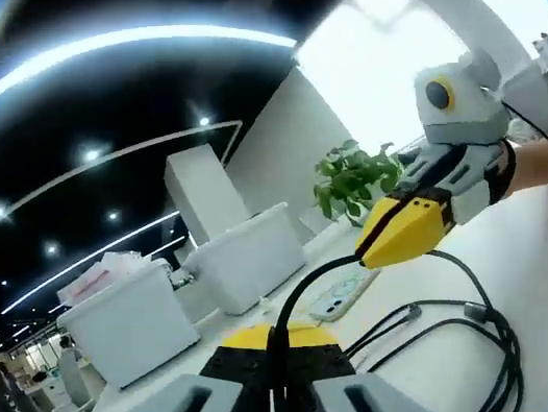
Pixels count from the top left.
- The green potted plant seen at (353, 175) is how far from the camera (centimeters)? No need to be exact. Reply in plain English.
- The depth of the green potted plant seen at (353, 175) is 78 centimeters.
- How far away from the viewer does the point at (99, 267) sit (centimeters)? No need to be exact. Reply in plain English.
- Relative to the camera, the point at (99, 267) sits at a depth of 46 centimeters.
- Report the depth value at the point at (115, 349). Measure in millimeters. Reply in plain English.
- In this image, the depth of the point at (115, 349) is roughly 394 millimeters.
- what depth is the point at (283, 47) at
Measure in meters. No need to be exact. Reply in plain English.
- The distance between the lens and the point at (283, 47) is 2.35 meters.
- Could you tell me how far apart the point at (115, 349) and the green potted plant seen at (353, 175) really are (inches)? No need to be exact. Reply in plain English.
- The estimated distance from the green potted plant seen at (353, 175) to the point at (115, 349) is 39 inches.
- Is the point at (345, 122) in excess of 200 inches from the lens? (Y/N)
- N
